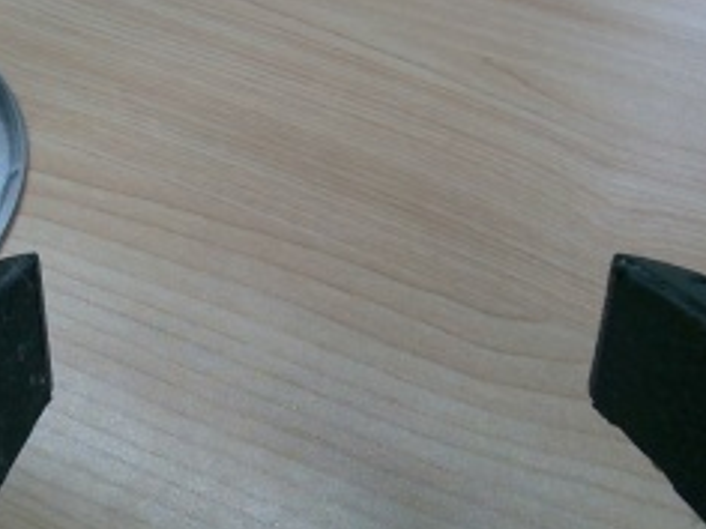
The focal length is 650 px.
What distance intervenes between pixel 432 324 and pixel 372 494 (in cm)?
4.4

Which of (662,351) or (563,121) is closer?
(662,351)

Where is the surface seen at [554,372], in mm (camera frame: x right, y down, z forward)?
(47, 25, 162)

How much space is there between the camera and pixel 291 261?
16.7cm

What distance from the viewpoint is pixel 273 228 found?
0.172m

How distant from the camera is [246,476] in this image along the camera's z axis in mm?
136

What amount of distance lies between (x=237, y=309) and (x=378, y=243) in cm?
4.2

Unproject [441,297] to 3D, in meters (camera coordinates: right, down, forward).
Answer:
(0.021, 0.008, 0.168)

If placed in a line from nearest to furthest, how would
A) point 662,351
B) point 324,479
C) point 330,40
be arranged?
1. point 662,351
2. point 324,479
3. point 330,40

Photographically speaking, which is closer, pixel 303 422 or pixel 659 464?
pixel 659 464

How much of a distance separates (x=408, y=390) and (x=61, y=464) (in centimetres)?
7.8

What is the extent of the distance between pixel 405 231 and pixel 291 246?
0.031 meters

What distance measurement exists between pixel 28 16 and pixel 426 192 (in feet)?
0.475

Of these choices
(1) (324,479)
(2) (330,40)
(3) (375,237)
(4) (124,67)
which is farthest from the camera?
(2) (330,40)

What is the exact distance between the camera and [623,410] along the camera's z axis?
0.321 ft

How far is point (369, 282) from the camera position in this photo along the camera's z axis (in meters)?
0.167

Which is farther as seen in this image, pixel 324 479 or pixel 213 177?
pixel 213 177

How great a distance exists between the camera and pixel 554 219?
0.617 ft

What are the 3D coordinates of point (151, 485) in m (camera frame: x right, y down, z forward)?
(-0.042, 0.046, 0.132)

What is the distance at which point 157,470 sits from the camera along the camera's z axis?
5.24 inches

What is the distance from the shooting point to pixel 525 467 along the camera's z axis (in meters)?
0.148

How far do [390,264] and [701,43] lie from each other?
0.156 m

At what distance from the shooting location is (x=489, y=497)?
0.143 m
